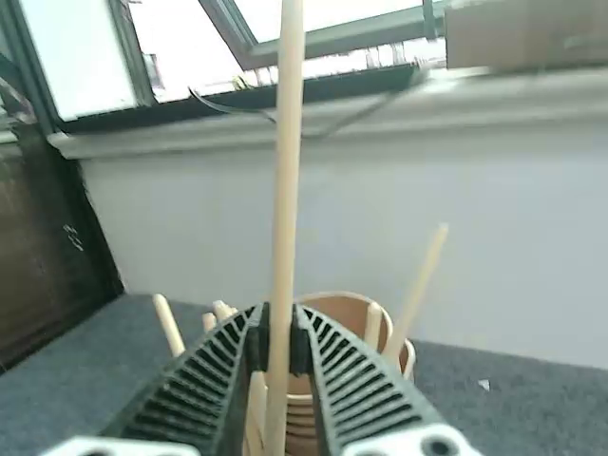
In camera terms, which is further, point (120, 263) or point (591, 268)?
point (120, 263)

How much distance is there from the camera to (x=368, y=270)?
52.2 centimetres

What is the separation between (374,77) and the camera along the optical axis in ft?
1.386

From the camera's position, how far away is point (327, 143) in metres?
0.485

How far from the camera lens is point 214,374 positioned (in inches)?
3.72

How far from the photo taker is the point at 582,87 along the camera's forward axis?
1.137 feet

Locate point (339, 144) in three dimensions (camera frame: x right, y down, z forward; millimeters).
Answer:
(23, -92, 478)

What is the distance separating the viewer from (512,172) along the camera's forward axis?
1.336ft

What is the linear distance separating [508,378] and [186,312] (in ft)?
1.599

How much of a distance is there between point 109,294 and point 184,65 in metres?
0.424

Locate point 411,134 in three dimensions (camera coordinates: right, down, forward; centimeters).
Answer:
(9.4, -9.4, 43.6)

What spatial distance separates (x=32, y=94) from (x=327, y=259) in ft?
1.671

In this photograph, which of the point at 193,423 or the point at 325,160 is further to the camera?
the point at 325,160

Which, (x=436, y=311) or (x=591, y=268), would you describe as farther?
(x=436, y=311)

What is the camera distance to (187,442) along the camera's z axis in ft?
0.255

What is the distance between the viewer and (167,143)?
587mm

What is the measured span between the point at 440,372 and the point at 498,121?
0.292 meters
